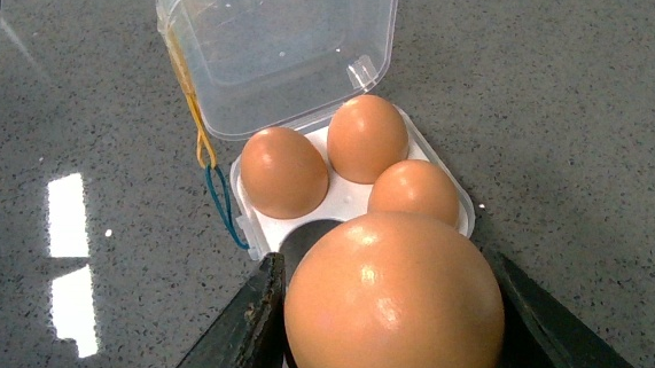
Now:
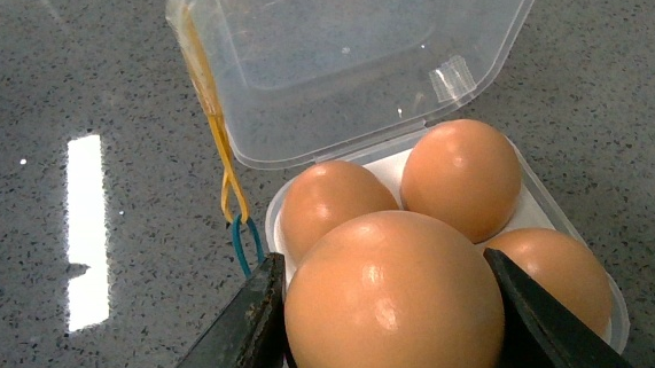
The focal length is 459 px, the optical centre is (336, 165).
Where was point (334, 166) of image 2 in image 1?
[277, 131]
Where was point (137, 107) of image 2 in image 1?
[130, 113]
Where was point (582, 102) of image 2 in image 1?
[473, 89]
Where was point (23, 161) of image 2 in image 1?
[41, 158]
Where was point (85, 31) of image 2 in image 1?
[84, 58]
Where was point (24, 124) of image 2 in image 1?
[39, 131]
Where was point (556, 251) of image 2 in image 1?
[418, 170]
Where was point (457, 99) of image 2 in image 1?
[364, 86]
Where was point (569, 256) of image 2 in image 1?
[426, 172]
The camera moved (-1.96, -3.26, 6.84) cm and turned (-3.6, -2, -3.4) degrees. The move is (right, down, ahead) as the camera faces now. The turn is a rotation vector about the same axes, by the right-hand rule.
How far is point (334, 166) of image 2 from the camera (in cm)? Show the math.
Match in image 1: (277, 131)
Lens distortion: small
Without the rotation = (277, 131) rotated by (3.6, 2, 3.4) degrees = (296, 99)
Disparity in y = 99 - 166 = -67 px
Pixels from centre = 99 - 165 = -66 px
Depth = (focal length * move down - pixels from centre * move ahead) / disparity = (459 * (-3.26) - (-66) * 6.84) / (-67) = (-1496.34 - (-451.44)) / (-67) = -1044.9 / (-67) = 15.6 cm
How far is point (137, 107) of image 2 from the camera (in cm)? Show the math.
Match in image 1: (130, 113)
Lens distortion: small
Without the rotation = (130, 113) rotated by (3.6, 2, 3.4) degrees = (151, 73)
Disparity in y = 73 - 107 = -34 px
Pixels from centre = 73 - 165 = -92 px
Depth = (focal length * move down - pixels from centre * move ahead) / disparity = (459 * (-3.26) - (-92) * 6.84) / (-34) = (-1496.34 - (-629.28)) / (-34) = -867.06 / (-34) = 25.5 cm
